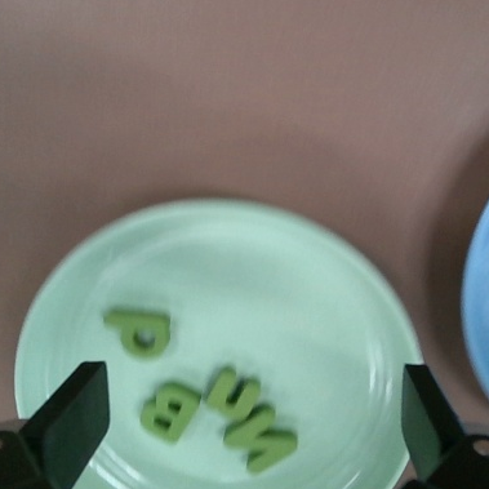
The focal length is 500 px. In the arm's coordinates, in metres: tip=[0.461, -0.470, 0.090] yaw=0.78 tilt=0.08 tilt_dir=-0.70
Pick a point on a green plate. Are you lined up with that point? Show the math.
Green plate: at (270, 297)
Where the gripper would land: (265, 295)
Gap right in the image ≈ 0.003 m
Gap up in the image ≈ -0.001 m
Image right, in the arm's axes = (cos(yaw), sin(yaw)) = (cos(0.78), sin(0.78)) = (0.711, 0.703)
Image up, in the arm's axes = (-sin(yaw), cos(yaw)) = (-0.703, 0.711)
Move = gap right × image right + gap up × image up = 0.003 × (0.711, 0.703) + (-0.001) × (-0.703, 0.711) = (0.003, 0.001) m
Goal = tip + move = (0.461, -0.470) + (0.003, 0.001) = (0.464, -0.469) m
Length of the move = √(0.003² + 0.001²) = 0.003 m
Lined up (within 0.02 m)? 0.003 < 0.02, so yes
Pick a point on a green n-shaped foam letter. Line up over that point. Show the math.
Green n-shaped foam letter: at (270, 445)
Where the gripper would land: (265, 295)
Gap right in the image ≈ 0.001 m
Gap up in the image ≈ -0.083 m
Image right, in the arm's axes = (cos(yaw), sin(yaw)) = (cos(0.78), sin(0.78)) = (0.711, 0.703)
Image up, in the arm's axes = (-sin(yaw), cos(yaw)) = (-0.703, 0.711)
Move = gap right × image right + gap up × image up = 0.001 × (0.711, 0.703) + (-0.083) × (-0.703, 0.711) = (0.059, -0.058) m
Goal = tip + move = (0.461, -0.470) + (0.059, -0.058) = (0.520, -0.528) m
Length of the move = √(0.059² + (-0.058)²) = 0.083 m
Lined up before moving (within 0.02 m)? 0.083 ≥ 0.02, so no
